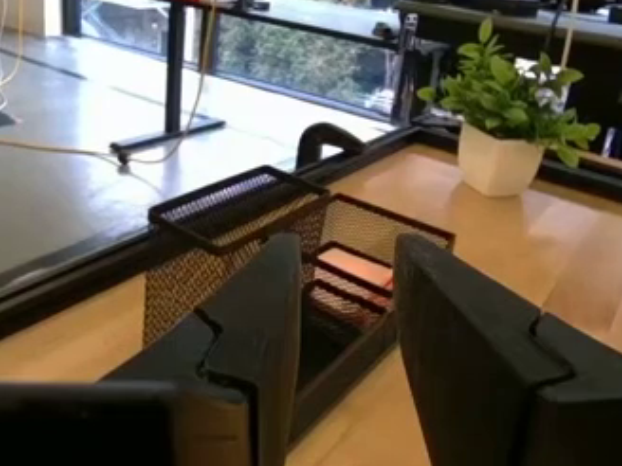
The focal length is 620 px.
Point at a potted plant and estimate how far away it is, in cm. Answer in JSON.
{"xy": [505, 97], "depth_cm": 60.9}
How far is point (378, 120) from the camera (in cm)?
349.6
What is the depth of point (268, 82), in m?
3.793
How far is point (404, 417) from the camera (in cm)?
34.1
